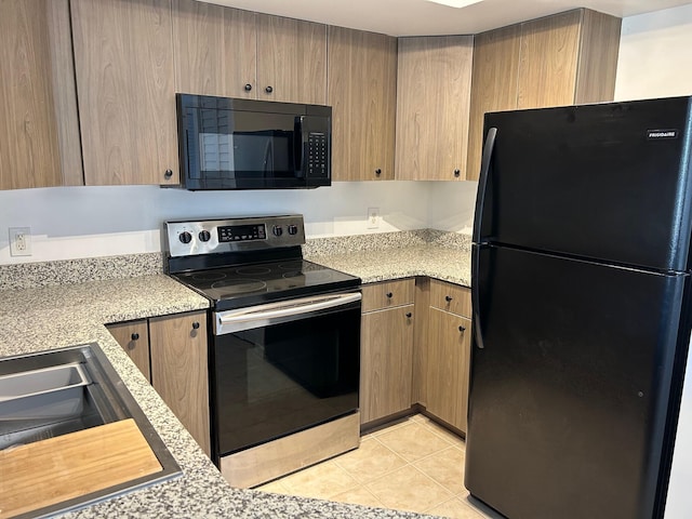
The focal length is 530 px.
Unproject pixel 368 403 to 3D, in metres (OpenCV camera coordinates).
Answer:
(0.12, 0.75, 2.77)

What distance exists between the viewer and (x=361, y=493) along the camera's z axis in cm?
237

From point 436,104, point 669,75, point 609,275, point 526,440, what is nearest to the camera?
point 609,275

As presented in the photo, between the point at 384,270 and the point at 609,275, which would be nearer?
the point at 609,275

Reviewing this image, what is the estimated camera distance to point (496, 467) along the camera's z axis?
212 centimetres

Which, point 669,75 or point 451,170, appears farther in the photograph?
point 451,170

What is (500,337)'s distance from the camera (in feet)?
6.63

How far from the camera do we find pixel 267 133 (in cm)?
244

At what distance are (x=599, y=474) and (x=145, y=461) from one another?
149 centimetres

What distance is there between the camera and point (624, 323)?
1.66 m

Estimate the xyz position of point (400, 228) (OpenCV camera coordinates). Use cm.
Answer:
(35, -20, 339)

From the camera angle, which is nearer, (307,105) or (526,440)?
(526,440)

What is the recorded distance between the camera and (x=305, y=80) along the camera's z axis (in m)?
2.56

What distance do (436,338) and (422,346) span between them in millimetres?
121

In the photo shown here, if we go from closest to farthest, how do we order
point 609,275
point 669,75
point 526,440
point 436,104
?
point 609,275, point 526,440, point 669,75, point 436,104

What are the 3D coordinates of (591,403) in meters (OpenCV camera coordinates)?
(0.82, 0.48, 1.77)

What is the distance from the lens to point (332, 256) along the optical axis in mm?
3064

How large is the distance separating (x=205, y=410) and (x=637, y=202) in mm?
1758

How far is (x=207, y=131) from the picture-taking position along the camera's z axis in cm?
229

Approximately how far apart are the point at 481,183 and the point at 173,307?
126 centimetres

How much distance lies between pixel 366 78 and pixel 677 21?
141 centimetres

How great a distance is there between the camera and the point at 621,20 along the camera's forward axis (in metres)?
2.46

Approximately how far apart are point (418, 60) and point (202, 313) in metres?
1.76
